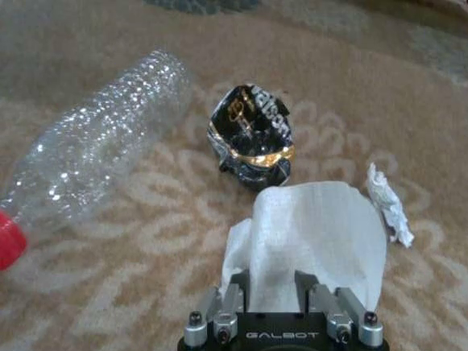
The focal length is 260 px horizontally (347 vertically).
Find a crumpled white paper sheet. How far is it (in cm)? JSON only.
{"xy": [318, 233], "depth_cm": 20.7}
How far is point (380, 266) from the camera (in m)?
0.21
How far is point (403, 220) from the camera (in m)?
0.27
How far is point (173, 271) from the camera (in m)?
0.21
